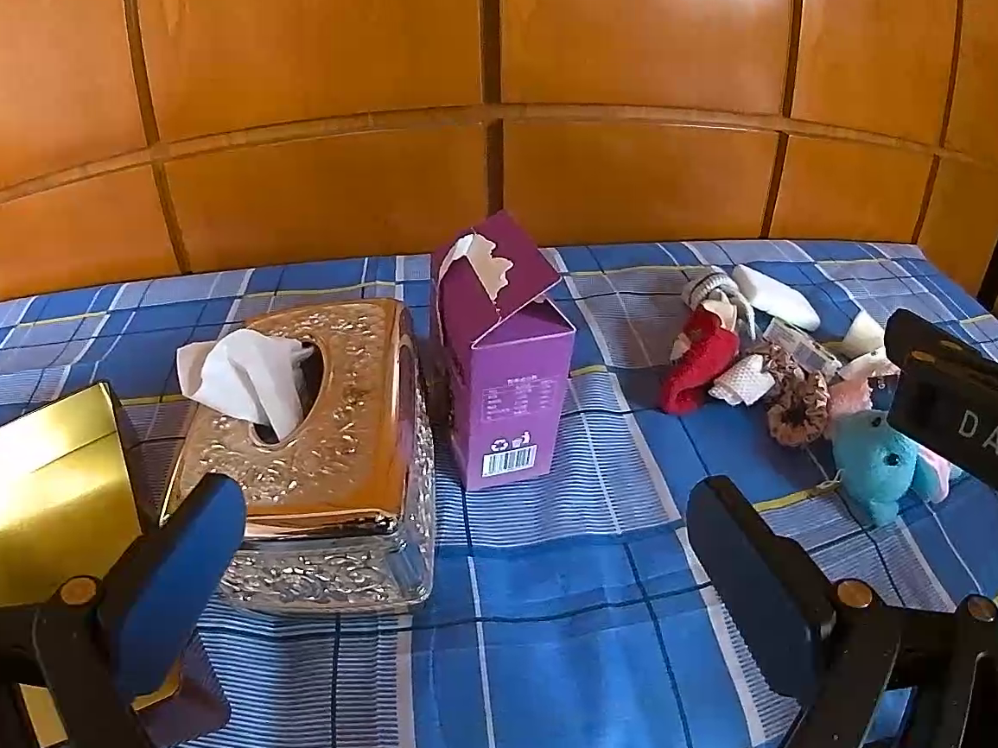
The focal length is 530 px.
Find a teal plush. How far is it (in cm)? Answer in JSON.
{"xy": [880, 465], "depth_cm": 27.0}
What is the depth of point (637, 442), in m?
0.364
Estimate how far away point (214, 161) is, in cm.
53.0
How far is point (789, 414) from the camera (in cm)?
36.3
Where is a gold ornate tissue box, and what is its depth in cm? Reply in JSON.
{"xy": [319, 444], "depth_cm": 22.7}
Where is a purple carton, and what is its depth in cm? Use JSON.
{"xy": [509, 383], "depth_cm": 28.5}
